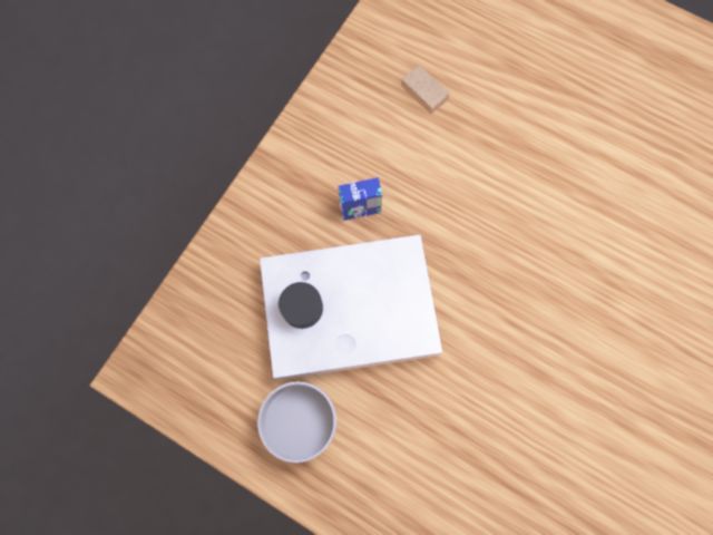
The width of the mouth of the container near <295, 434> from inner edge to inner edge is 9cm.
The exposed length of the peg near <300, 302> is 3cm.
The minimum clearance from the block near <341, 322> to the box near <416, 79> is 19cm.
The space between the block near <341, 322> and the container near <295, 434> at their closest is 1cm.
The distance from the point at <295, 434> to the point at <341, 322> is 15cm.
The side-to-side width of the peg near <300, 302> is 5cm.
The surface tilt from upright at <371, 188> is 89°.
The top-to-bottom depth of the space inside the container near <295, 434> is 4cm.
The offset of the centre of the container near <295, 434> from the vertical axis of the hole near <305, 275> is 18cm.
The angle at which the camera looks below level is 75°.
